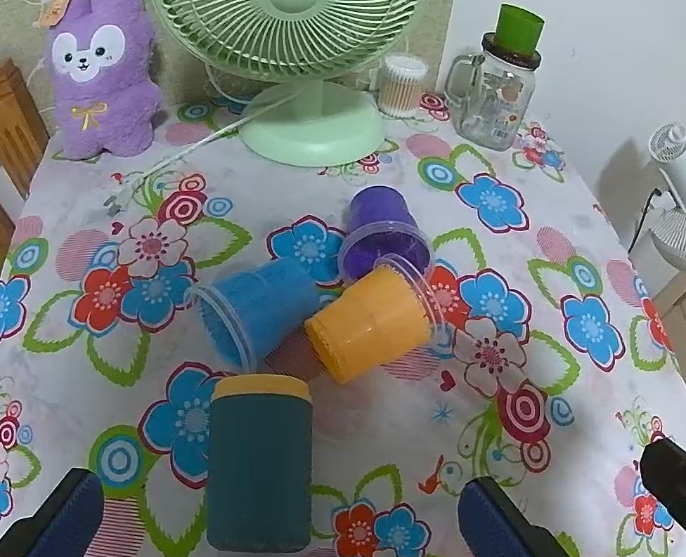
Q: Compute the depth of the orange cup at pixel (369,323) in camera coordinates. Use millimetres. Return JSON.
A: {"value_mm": 293}
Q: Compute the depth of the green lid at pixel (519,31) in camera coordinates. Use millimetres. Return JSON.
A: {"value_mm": 413}
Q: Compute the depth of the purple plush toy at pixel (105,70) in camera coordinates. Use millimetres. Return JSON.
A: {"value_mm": 389}
